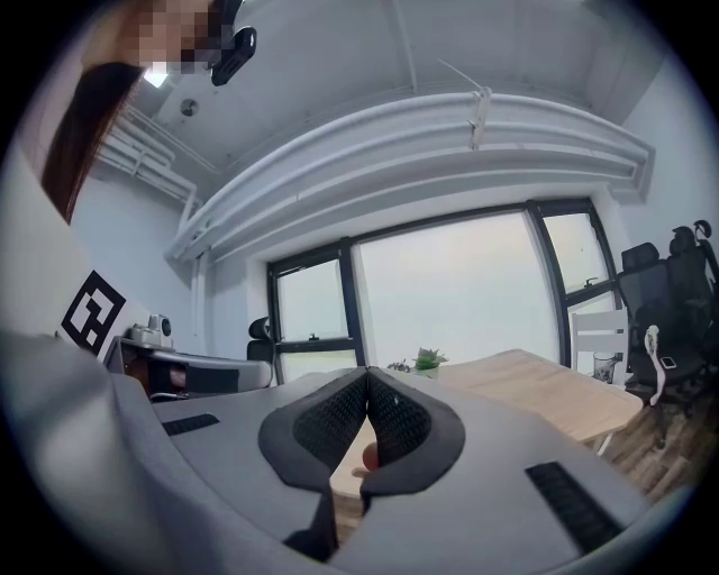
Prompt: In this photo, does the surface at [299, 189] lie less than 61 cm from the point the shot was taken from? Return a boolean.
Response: false

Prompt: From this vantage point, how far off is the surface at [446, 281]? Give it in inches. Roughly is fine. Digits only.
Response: 50

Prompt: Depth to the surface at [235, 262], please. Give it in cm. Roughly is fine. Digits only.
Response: 152

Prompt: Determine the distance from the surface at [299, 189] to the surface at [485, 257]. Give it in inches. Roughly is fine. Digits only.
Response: 59

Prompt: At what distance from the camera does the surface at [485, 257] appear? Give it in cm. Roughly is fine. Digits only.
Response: 120

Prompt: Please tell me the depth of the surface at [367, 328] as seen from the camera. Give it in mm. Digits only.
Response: 1390

